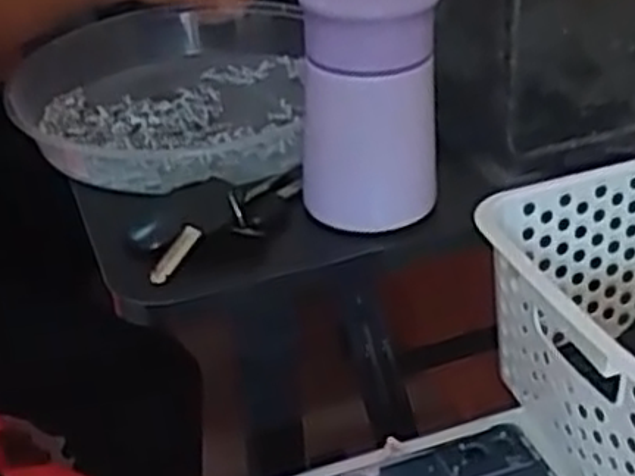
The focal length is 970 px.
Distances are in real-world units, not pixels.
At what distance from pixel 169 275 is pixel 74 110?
0.761 feet

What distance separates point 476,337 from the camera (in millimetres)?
690

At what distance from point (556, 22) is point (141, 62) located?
0.38m

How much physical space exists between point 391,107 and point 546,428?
192mm

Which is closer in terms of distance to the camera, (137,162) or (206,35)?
(137,162)

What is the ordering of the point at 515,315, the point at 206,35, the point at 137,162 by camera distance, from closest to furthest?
the point at 515,315 → the point at 137,162 → the point at 206,35

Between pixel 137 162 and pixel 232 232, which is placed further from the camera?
pixel 137 162

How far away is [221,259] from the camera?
1.733 ft

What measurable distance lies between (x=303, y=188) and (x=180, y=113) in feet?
0.44

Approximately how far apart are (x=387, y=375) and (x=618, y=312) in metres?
0.17

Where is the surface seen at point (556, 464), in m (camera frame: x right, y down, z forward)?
(0.128, 0.122, 0.519)

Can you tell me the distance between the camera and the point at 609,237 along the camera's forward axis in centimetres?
58.3

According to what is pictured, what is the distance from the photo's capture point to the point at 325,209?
58.7 centimetres

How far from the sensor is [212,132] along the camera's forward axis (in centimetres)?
65.7

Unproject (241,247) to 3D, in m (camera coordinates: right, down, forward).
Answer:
(-0.042, 0.006, 0.537)

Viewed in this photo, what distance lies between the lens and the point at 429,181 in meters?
0.57

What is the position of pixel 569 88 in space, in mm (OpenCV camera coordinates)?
(185, -109, 730)

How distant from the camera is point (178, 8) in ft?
2.61

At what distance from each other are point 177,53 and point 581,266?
370 millimetres

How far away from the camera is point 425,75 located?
51.7 cm

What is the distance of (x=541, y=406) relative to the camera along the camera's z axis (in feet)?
1.74

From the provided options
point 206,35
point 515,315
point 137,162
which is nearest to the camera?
point 515,315

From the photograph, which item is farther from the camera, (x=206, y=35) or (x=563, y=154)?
(x=206, y=35)
